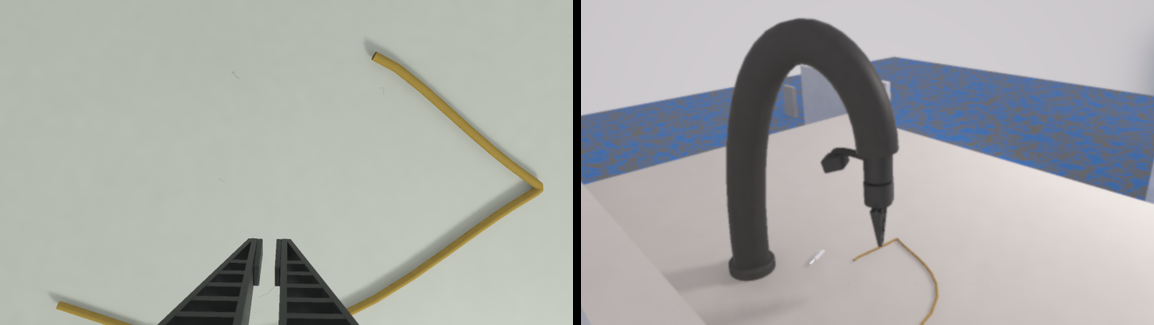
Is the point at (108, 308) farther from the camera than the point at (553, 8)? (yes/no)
yes
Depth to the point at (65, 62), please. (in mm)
I'd say 214 millimeters.
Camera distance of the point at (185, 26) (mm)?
Roughly 209 millimeters from the viewpoint.
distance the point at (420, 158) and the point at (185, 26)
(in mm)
Just about 142 millimeters.
